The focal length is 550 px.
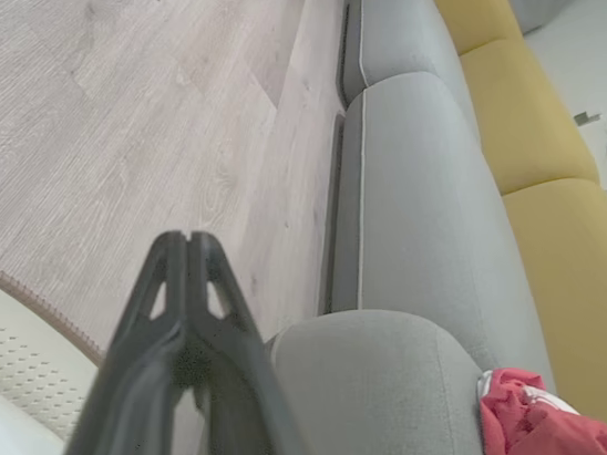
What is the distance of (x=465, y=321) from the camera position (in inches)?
40.88

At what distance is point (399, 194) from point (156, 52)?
696mm

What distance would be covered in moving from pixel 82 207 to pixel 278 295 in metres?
0.510

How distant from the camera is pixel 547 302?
5.680 ft

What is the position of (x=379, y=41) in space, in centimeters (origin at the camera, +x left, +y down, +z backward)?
(-28.5, -71.6, -210.5)

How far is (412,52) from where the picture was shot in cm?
193.4

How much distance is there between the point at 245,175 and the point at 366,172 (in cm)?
47.3

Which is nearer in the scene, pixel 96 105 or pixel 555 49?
pixel 96 105

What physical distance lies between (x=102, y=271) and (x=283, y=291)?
0.497 meters

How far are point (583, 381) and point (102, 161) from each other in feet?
4.357

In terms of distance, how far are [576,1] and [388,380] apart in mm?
3711

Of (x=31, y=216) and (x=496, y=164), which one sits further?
(x=496, y=164)

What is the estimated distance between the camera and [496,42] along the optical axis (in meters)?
3.027

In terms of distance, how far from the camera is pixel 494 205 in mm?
1599

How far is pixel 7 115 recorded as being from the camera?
61.7 cm

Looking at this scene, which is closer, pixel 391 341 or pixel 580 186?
pixel 391 341

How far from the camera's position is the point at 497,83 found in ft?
8.820

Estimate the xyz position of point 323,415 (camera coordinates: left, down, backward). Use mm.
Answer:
(-21, 223, -680)

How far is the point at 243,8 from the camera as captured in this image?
1.479m

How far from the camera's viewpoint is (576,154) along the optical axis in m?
2.169

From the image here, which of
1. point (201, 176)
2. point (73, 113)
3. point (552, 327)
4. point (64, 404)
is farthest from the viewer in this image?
point (552, 327)

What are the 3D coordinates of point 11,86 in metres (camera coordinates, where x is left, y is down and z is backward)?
(0.374, -0.181, -0.633)

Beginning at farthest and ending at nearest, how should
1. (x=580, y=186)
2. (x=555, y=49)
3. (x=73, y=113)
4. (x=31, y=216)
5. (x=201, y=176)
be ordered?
(x=555, y=49) → (x=580, y=186) → (x=201, y=176) → (x=73, y=113) → (x=31, y=216)
